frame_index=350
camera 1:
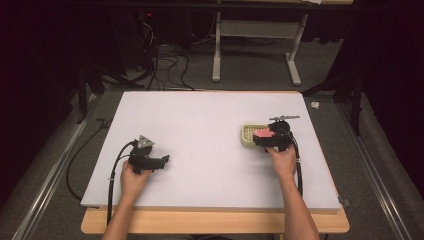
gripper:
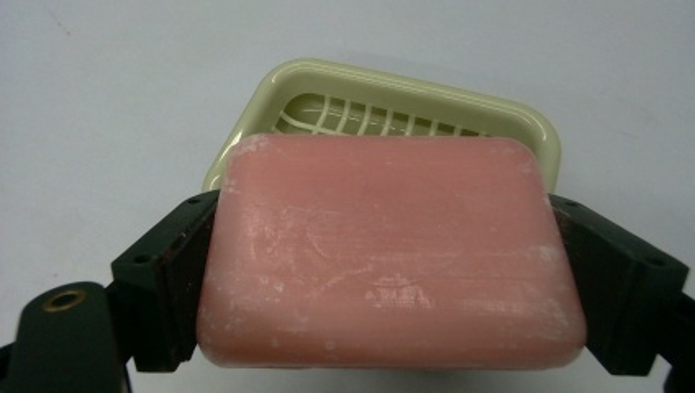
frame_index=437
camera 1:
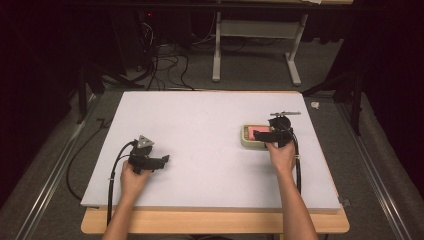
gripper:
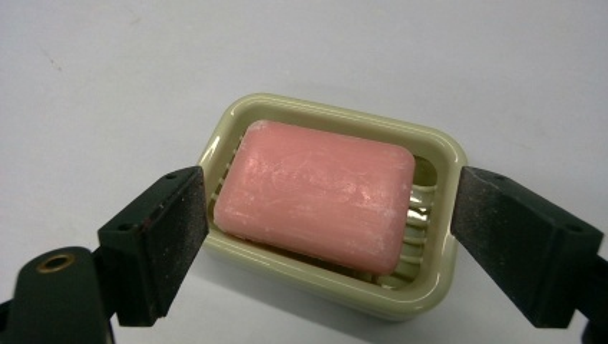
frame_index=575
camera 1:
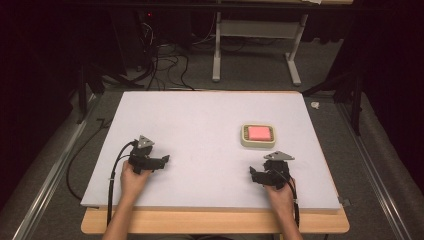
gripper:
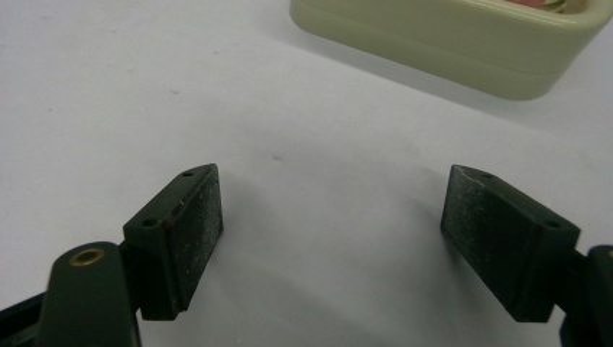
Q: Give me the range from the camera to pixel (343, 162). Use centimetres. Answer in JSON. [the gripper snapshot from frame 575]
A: {"estimate_cm": 12}
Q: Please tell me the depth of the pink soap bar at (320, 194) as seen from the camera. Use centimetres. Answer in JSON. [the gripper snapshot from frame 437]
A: {"estimate_cm": 12}
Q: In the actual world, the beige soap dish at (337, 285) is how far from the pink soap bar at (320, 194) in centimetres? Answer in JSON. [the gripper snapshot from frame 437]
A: {"estimate_cm": 4}
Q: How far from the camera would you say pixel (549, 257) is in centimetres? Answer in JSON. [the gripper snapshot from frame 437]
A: {"estimate_cm": 6}
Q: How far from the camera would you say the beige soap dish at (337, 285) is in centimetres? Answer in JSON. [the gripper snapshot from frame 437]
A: {"estimate_cm": 12}
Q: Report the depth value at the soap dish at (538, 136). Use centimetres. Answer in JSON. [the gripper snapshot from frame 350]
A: {"estimate_cm": 13}
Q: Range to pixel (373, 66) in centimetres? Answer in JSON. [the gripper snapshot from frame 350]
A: {"estimate_cm": 19}
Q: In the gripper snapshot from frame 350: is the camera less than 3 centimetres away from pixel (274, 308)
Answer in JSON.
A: {"estimate": false}
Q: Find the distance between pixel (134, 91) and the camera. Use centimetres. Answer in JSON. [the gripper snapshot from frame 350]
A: {"estimate_cm": 20}
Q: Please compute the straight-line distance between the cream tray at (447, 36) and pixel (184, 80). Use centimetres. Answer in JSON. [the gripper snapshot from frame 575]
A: {"estimate_cm": 11}
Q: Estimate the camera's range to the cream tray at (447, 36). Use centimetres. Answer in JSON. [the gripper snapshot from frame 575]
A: {"estimate_cm": 12}
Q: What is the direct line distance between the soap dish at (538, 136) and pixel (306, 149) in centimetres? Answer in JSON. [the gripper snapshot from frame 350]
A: {"estimate_cm": 9}
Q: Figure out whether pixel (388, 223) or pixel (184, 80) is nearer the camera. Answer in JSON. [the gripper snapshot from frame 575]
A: {"estimate": "pixel (388, 223)"}
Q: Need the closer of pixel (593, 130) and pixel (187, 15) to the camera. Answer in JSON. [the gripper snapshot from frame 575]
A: {"estimate": "pixel (593, 130)"}
